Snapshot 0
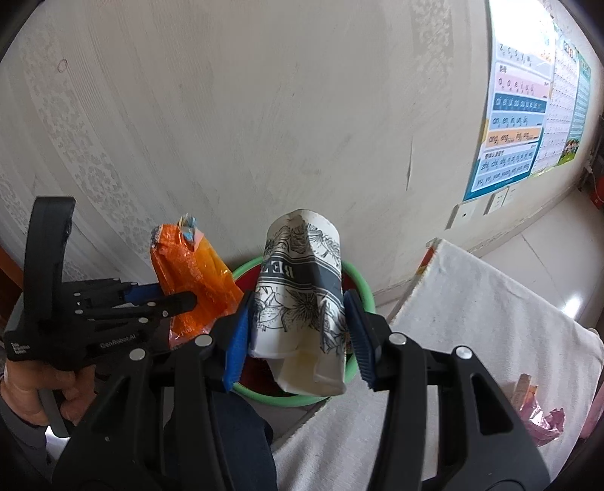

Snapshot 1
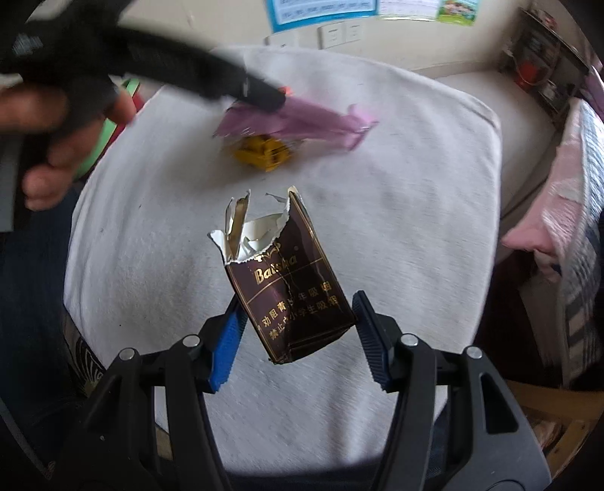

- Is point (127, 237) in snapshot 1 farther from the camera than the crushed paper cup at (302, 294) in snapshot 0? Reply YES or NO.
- YES
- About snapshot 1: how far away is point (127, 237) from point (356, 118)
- around 25.8 centimetres
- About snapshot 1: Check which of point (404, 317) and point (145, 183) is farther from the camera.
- point (145, 183)
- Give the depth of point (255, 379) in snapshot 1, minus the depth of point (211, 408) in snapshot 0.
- 10.6 centimetres
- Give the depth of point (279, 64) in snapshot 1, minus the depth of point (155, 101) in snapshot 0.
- 8.6 centimetres
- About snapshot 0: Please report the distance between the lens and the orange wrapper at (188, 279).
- around 17.8 centimetres
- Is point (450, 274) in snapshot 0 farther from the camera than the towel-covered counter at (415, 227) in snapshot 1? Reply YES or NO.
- YES
